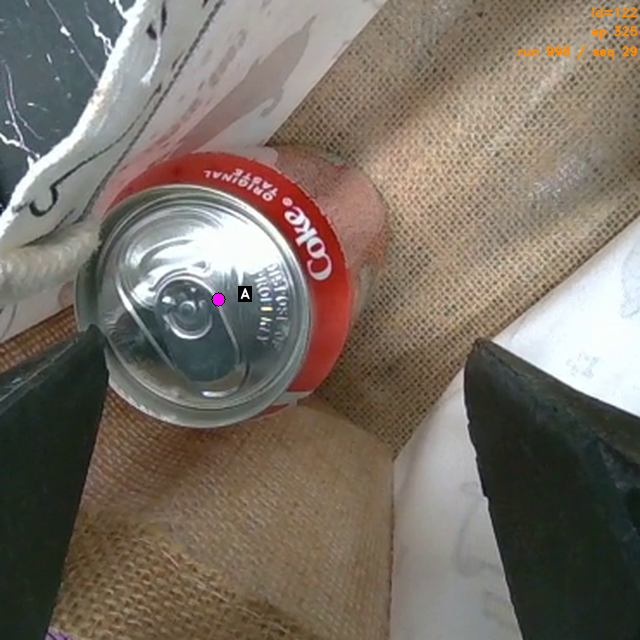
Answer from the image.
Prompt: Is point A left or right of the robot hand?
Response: It's left for point A.

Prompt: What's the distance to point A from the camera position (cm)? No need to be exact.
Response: The depth is 14 centimetres.

